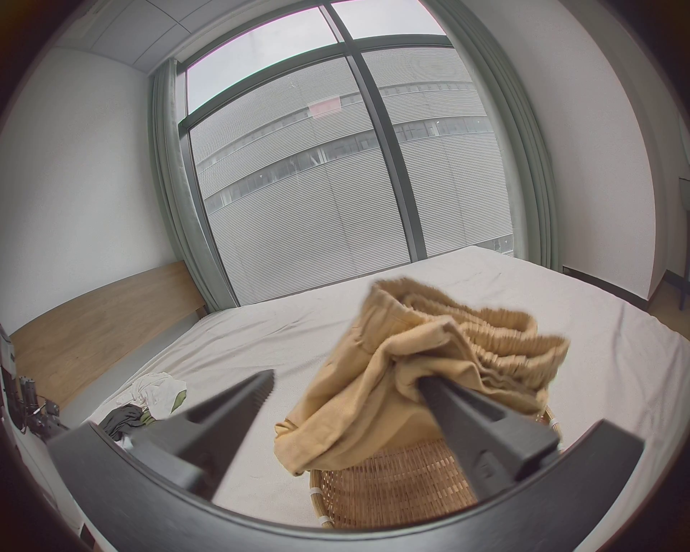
What is the direct line distance between the spot at (217, 314) and the spot at (230, 177)?
1) 46.3 cm 2) 99.2 cm 3) 67.8 cm
2
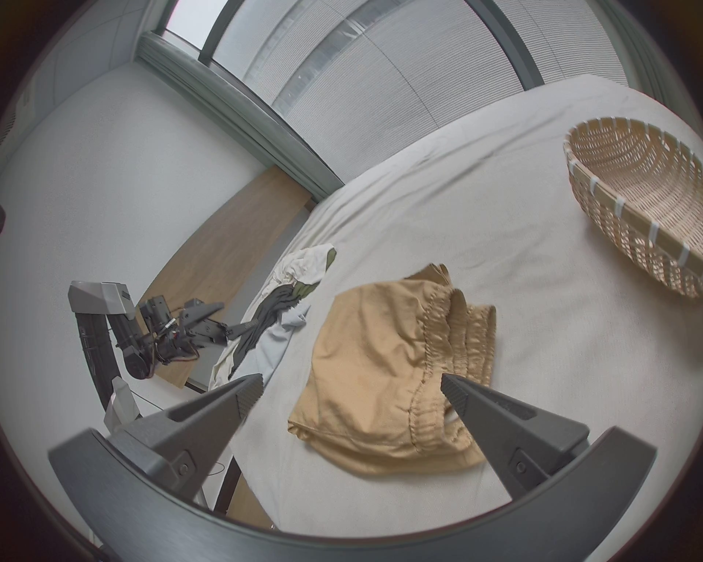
What is the direct line distance between the spot at (307, 116) and the spot at (272, 441)?
1) 111.7 cm 2) 78.2 cm 3) 159.5 cm
3
